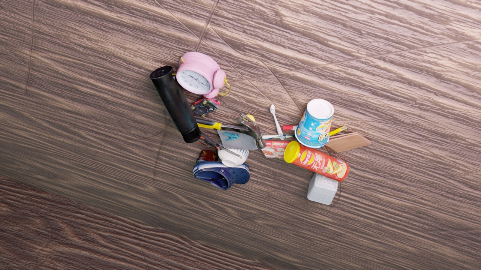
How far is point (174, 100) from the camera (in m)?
1.002
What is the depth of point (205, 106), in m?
1.030
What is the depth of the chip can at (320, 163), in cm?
108.9
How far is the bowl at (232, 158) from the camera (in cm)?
126.6
